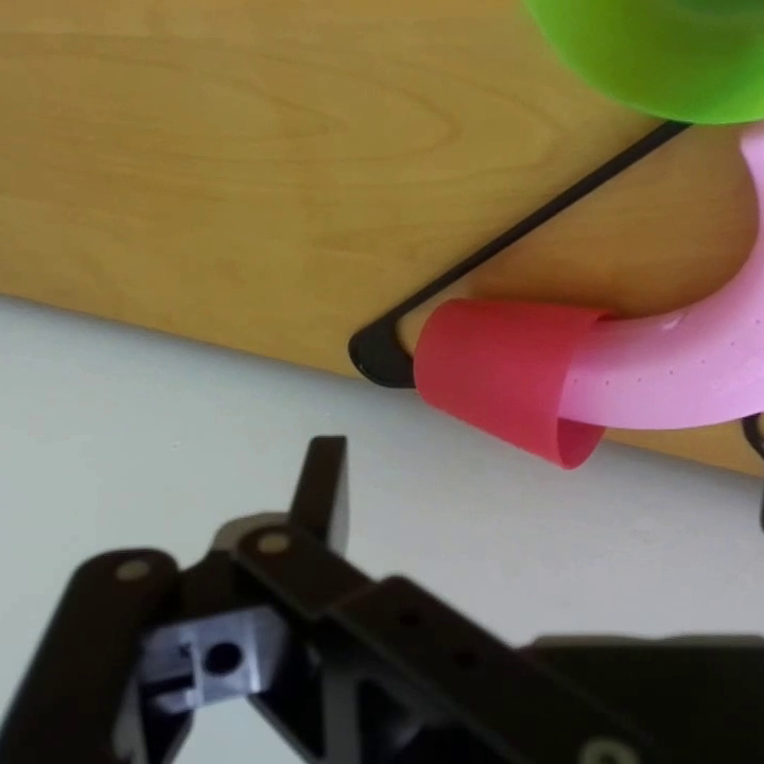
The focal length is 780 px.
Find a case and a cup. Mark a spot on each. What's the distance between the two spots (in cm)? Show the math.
Case: pixel (740, 340), depth ≈ 31.6 cm
Cup: pixel (502, 365), depth ≈ 35.0 cm
Difference across the image ≈ 9.3 cm
Depth difference = 35.0 - 31.6 = 3.4 cm
Straight-line distance = sqrt(difference across the image^2 + depth difference^2) = sqrt(9.3^2 + 3.4^2) = 9.9 cm
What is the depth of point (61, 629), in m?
0.095
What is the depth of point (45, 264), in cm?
57.6
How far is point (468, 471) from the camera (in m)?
0.454
